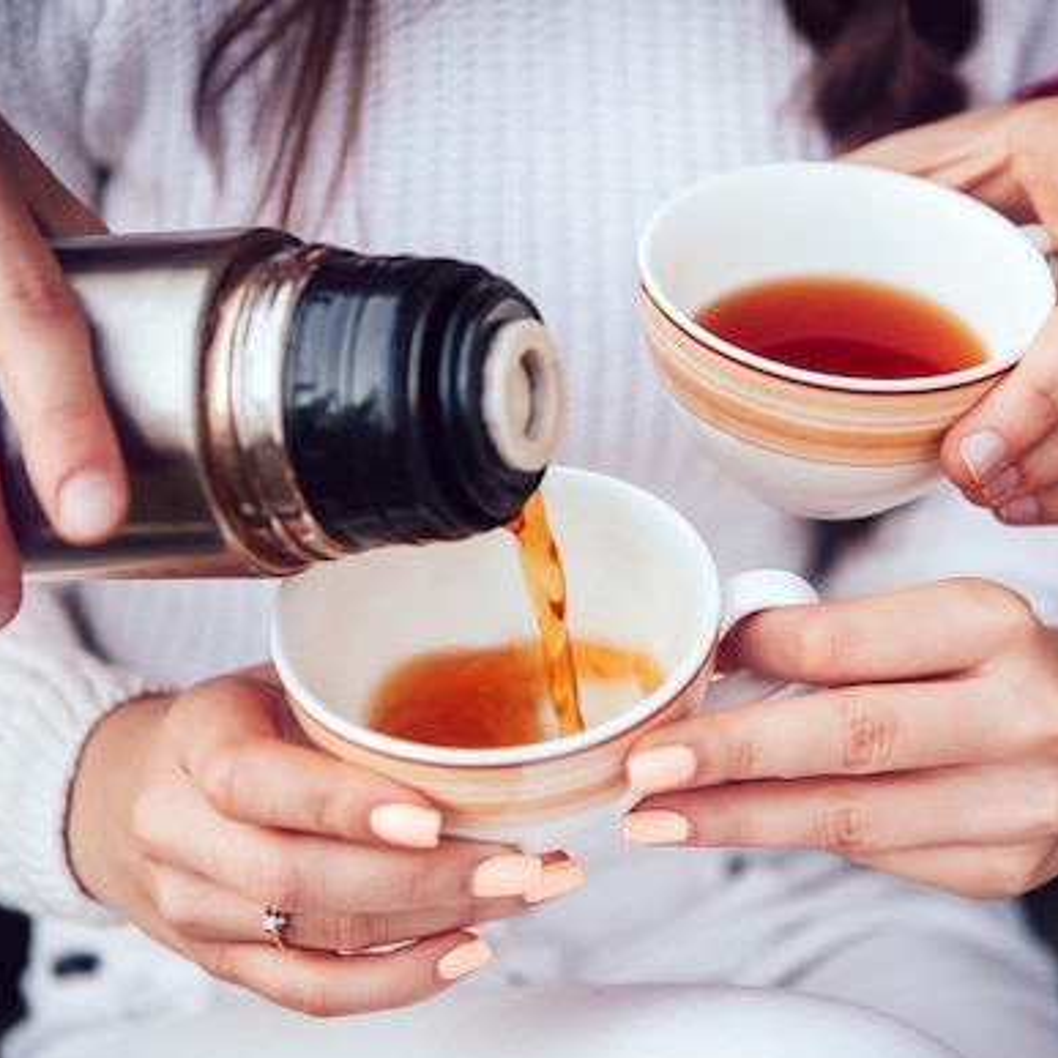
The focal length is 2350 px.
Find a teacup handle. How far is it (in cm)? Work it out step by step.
Location: (744, 608)
Edge pixels: (728, 706), (775, 570)
Apparent size = sqrt((775 - 728)^2 + (706 - 570)^2) = 144 px
True size: about 2.9 cm
Distance = focal length * true size / apparent size = 2350 * 2.9 / 144 = 47.3 cm
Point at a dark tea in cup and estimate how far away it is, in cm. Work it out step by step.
Location: (501, 693)
Edge pixels: (367, 709), (660, 676)
Apparent size = sqrt((660 - 367)^2 + (709 - 676)^2) = 295 px
True size: about 6.5 cm
Distance = focal length * true size / apparent size = 2350 * 6.5 / 295 = 51.8 cm
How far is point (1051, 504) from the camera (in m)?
0.532
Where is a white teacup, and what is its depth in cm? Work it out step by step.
Location: (493, 611)
Edge pixels: (291, 693), (816, 594)
Apparent size = sqrt((816 - 291)^2 + (693 - 594)^2) = 534 px
True size: about 11.1 cm
Distance = focal length * true size / apparent size = 2350 * 11.1 / 534 = 48.8 cm
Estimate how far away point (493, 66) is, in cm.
58.0
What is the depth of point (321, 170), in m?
0.574
